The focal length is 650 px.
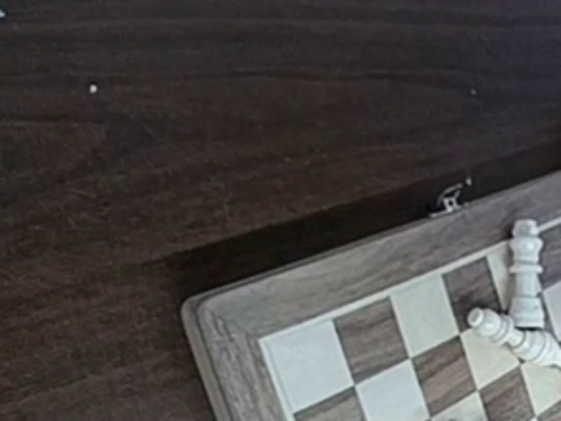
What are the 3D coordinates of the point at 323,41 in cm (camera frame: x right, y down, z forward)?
(2.0, -8.4, 31.5)

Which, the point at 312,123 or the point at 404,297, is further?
the point at 312,123

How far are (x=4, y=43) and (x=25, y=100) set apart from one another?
2.7cm

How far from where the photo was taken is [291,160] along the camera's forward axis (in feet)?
0.98

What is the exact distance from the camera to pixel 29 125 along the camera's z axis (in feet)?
0.83

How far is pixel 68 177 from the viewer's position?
0.840 ft

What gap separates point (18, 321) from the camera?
23.9cm

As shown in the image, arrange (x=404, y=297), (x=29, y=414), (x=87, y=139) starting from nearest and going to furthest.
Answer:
(x=29, y=414) → (x=87, y=139) → (x=404, y=297)

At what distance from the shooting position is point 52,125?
0.841ft

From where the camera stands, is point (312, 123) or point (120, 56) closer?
point (120, 56)

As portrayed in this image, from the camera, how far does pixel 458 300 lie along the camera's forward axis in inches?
11.58

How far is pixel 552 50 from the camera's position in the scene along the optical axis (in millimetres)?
389

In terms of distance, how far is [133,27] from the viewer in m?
0.28

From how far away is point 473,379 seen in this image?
29.0 centimetres

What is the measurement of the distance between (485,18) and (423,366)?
215 mm

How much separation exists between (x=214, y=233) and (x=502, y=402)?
16.0 cm

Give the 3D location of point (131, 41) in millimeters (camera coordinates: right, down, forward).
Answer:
(-67, -72, 275)

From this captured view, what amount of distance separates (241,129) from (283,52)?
0.149 feet

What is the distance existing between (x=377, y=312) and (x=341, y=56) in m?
0.13

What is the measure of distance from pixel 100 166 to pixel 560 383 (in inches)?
9.88

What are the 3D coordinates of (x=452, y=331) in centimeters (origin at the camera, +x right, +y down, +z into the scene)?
(7.9, 5.7, 29.0)

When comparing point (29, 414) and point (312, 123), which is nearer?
point (29, 414)

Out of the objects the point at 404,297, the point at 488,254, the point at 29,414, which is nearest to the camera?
the point at 29,414
